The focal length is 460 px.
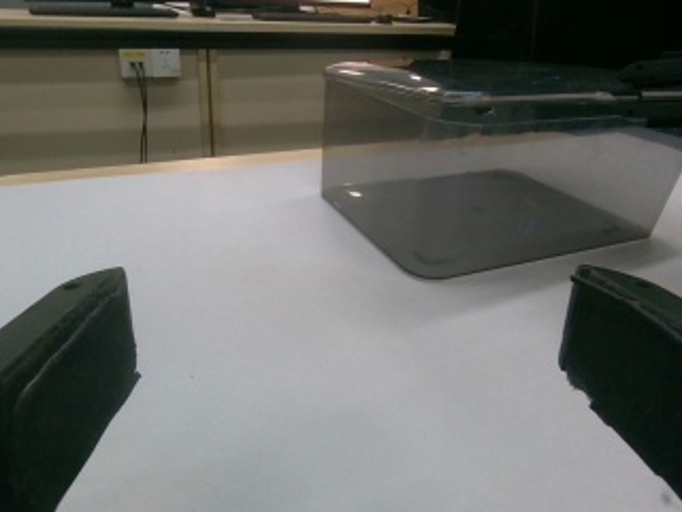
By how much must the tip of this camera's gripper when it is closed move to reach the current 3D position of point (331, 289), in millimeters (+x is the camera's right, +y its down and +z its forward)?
(-6, 12, 166)

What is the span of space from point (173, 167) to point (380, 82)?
0.970ft

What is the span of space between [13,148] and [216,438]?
1.429 metres

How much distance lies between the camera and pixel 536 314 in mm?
275

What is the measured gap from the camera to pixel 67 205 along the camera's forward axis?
1.141 feet

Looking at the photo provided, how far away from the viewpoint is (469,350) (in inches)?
9.52

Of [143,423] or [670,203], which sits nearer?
[143,423]

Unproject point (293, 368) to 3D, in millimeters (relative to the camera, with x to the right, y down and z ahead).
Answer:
(-23, 53, 220)

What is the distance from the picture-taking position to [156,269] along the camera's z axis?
0.281 m

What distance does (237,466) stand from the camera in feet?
0.565

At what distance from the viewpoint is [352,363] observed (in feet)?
0.743

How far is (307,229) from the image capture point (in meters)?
0.344

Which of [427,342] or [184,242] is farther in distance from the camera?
[184,242]

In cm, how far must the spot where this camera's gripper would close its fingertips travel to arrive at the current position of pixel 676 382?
6.6

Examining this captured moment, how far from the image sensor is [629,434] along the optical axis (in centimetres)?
8.2

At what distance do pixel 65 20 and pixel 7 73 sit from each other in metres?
0.213

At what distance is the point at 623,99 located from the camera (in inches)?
10.86

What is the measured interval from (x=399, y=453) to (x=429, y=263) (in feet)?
0.432

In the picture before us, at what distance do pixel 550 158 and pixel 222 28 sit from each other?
4.186 ft

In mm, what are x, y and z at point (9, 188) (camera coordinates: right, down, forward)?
(-281, -57, 367)

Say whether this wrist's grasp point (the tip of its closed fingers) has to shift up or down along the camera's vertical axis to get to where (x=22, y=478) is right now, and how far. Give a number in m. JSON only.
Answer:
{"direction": "down", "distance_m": 0.021}

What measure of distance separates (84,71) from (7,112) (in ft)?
0.774

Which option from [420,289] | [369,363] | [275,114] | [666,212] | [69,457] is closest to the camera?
[69,457]

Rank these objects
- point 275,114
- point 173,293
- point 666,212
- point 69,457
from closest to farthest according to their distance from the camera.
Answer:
point 69,457 < point 173,293 < point 666,212 < point 275,114

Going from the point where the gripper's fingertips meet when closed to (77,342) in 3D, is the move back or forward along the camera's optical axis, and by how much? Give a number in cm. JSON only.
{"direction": "back", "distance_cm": 4.6}

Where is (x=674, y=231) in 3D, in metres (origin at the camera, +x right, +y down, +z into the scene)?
(0.267, -0.020, 0.395)

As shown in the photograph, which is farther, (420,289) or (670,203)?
(670,203)
